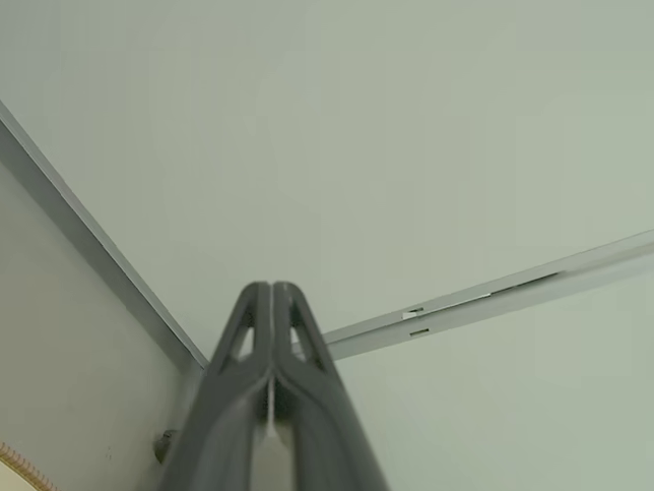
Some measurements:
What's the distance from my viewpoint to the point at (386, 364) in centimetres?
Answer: About 93.5 cm.
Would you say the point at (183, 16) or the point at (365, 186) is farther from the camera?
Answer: The point at (365, 186), I'd say.
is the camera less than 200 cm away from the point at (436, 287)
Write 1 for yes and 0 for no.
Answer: 1
